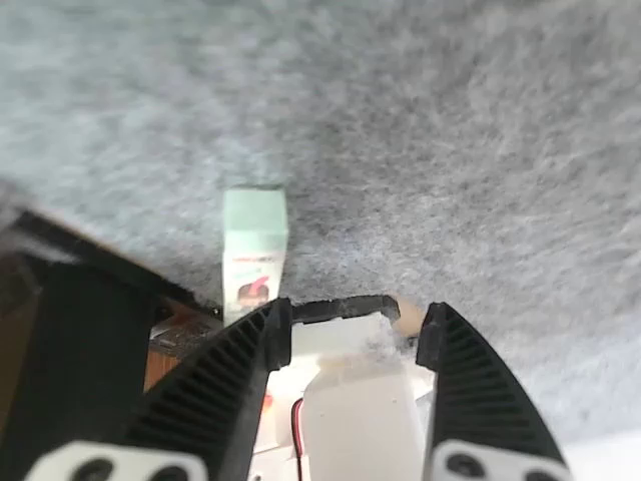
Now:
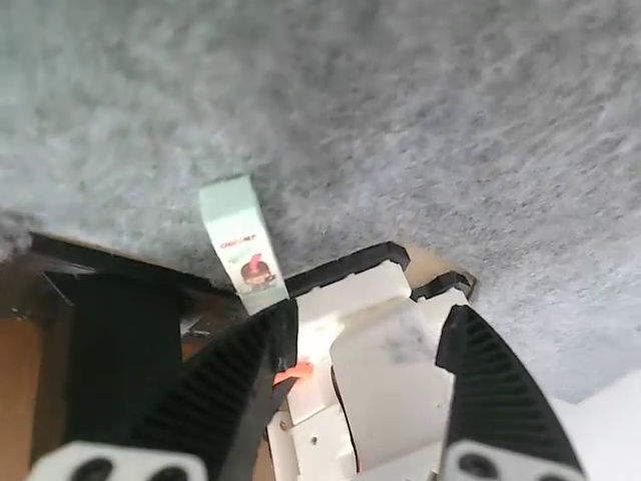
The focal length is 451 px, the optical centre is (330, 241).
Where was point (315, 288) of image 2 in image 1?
[299, 323]
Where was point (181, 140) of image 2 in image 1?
[218, 151]
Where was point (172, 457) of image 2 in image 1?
on the gripper
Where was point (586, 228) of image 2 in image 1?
[569, 322]
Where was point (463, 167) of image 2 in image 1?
[482, 243]
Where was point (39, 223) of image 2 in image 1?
[31, 200]
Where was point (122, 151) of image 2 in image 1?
[151, 147]
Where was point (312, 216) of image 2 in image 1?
[320, 255]
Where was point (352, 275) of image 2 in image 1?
[339, 318]
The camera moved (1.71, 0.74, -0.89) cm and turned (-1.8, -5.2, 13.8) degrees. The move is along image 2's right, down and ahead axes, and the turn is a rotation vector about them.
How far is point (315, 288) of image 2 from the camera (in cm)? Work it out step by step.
Same point in image 1: (299, 323)
Lens distortion: small
With the camera's turn undone = (299, 323) rotated by (1.8, 5.2, -13.8) degrees = (358, 309)
Disparity in x = 358 - 315 = 43 px
Pixels from centre = 358 - 330 = 28 px
Depth = (focal length * move right - pixels from centre * move ahead) / disparity = (451 * 1.71 - 28 * (-0.89)) / 43 = (771.21 - (-24.92)) / 43 = 796.13 / 43 = 18.5 cm
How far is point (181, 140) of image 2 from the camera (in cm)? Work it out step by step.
Same point in image 1: (218, 151)
Lens distortion: small
With the camera's turn undone = (218, 151) rotated by (1.8, 5.2, -13.8) degrees = (240, 162)
Disparity in x = 240 - 181 = 59 px
Pixels from centre = 240 - 330 = -90 px
Depth = (focal length * move right - pixels from centre * move ahead) / disparity = (451 * 1.71 - (-90) * (-0.89)) / 59 = (771.21 - 80.1) / 59 = 691.11 / 59 = 11.7 cm
